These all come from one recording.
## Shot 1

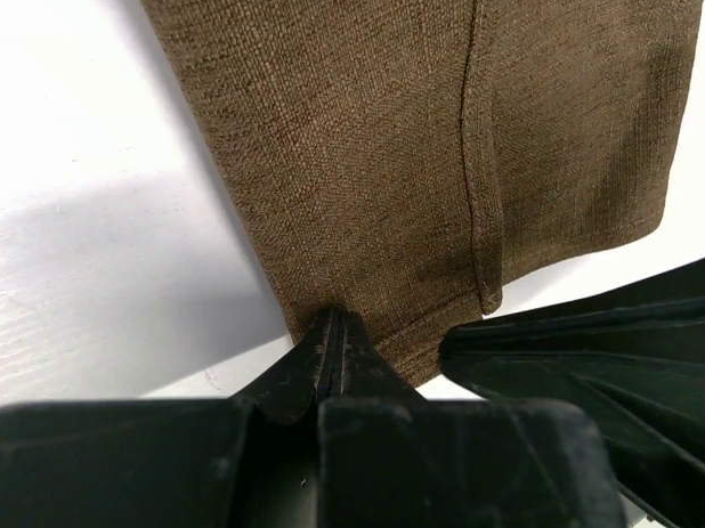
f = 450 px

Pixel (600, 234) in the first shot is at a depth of 7.3 inches.
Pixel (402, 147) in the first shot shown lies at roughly 5.1 inches from the camera.
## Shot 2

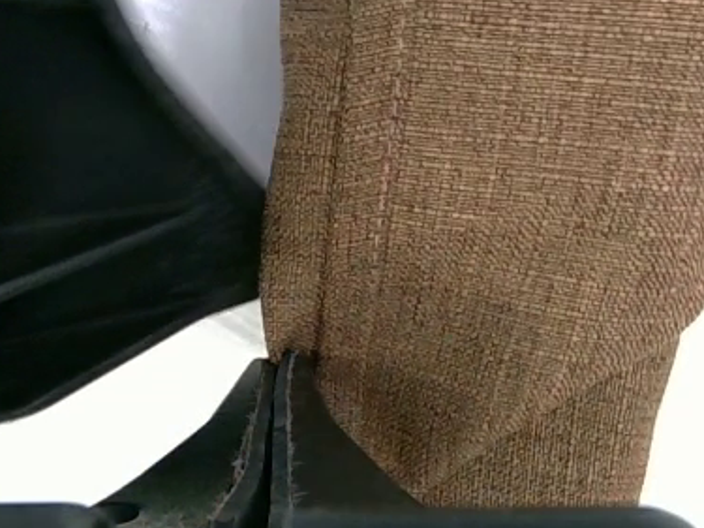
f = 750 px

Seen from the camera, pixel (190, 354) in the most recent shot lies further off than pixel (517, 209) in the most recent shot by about 2.0 inches.
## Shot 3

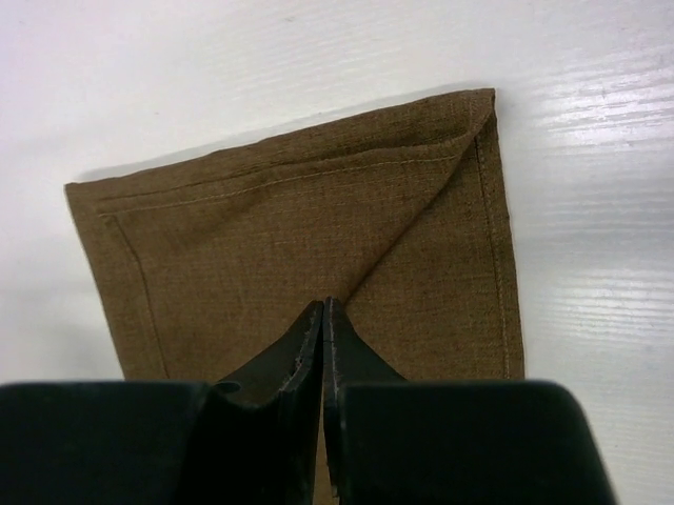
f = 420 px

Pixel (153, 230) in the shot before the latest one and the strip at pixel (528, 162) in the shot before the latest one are 2.6 inches apart.
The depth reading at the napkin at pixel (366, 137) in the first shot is 4.8 inches.
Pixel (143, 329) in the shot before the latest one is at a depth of 5.1 inches.
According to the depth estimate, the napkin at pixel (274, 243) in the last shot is 8.6 inches from the camera.
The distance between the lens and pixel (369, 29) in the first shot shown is 4.2 inches.
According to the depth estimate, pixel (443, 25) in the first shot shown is 4.5 inches from the camera.
